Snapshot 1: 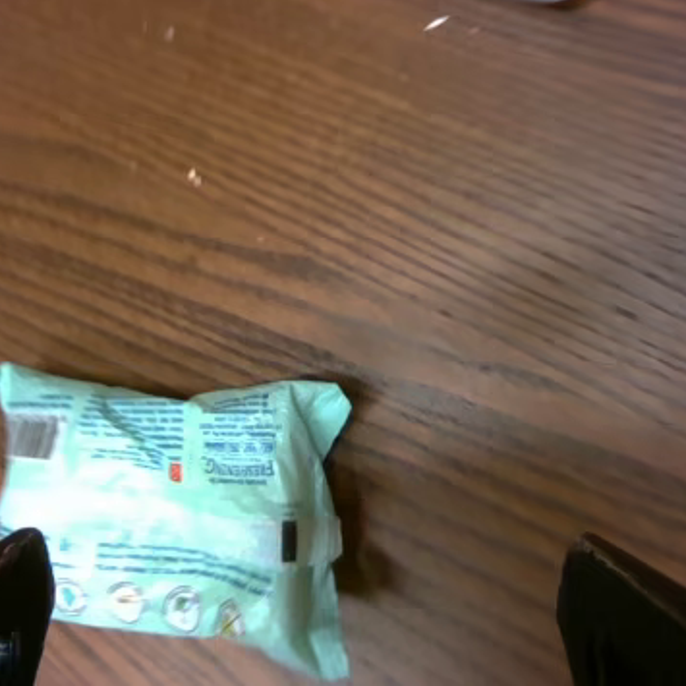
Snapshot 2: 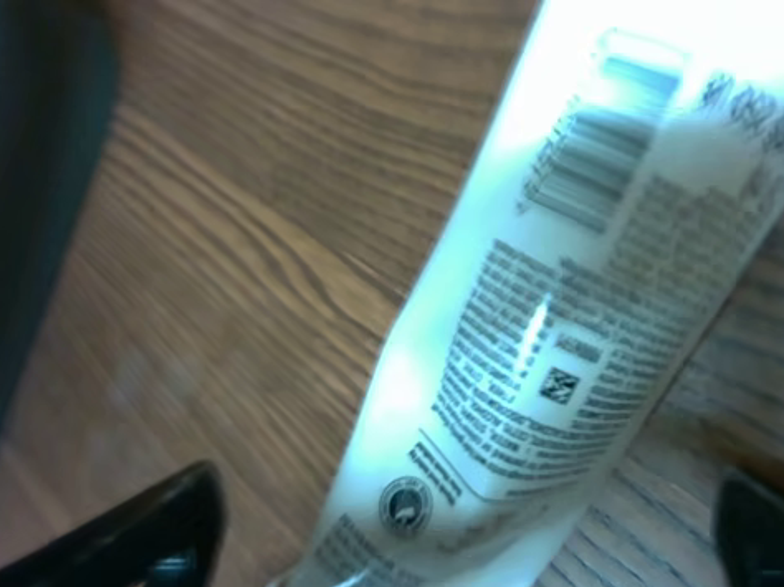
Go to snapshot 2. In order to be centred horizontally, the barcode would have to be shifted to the left.
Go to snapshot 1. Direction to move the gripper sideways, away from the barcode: right.
